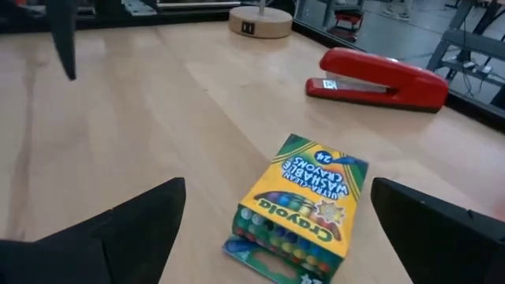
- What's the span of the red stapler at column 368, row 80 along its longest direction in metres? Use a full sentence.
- From one end to the other, the red stapler at column 368, row 80 is roughly 0.157 meters.
